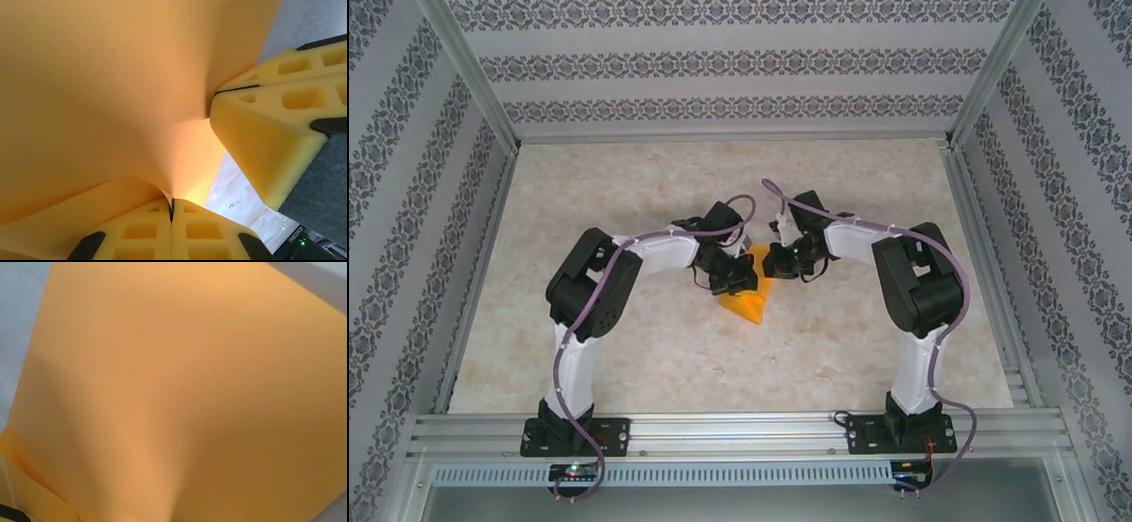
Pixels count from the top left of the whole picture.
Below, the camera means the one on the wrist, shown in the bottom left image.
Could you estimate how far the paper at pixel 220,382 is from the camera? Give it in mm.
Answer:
About 77 millimetres.
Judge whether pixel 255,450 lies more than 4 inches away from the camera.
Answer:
No.
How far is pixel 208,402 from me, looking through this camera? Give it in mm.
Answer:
About 80 millimetres.
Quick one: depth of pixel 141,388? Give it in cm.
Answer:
About 9.0 centimetres.
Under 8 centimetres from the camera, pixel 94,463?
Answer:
No.
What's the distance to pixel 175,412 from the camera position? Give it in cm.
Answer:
About 8.5 centimetres.
